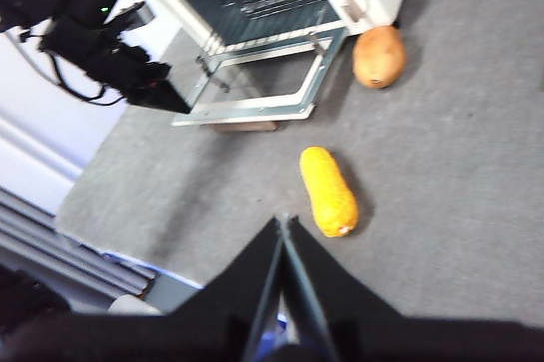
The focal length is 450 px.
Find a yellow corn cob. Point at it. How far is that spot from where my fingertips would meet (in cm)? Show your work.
Where the fingertips would meet: pixel (287, 226), depth ≈ 13.4 cm
Yellow corn cob: pixel (333, 203), depth ≈ 46.2 cm
Ahead = object depth - fingertip depth = 46.2 - 13.4 = 32.8 cm
Right of the fingertips ≈ 4.8 cm
Down from the fingertips ≈ 4.0 cm
Straight-line distance = sqrt(ahead^2 + right^2 + down^2) = sqrt(32.8^2 + 4.8^2 + 4.0^2) = 33.4 cm
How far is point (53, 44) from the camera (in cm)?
48.8
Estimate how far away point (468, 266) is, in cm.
39.1
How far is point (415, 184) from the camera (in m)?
0.469
